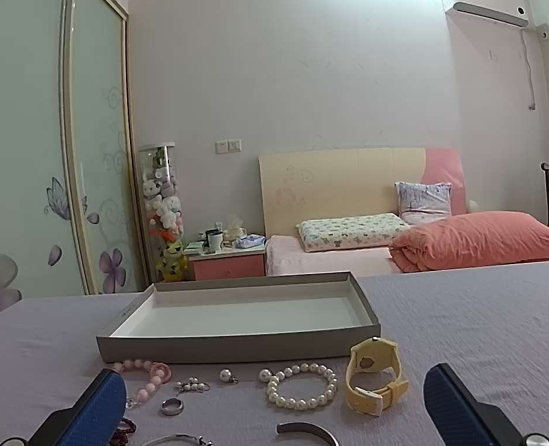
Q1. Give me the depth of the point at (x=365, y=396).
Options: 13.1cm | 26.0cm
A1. 26.0cm

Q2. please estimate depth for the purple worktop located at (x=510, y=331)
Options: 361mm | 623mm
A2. 361mm

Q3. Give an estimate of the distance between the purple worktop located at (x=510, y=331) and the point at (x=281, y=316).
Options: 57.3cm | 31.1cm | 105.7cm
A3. 31.1cm

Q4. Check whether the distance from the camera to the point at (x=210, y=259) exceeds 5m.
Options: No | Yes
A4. No

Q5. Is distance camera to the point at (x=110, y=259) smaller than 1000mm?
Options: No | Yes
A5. No

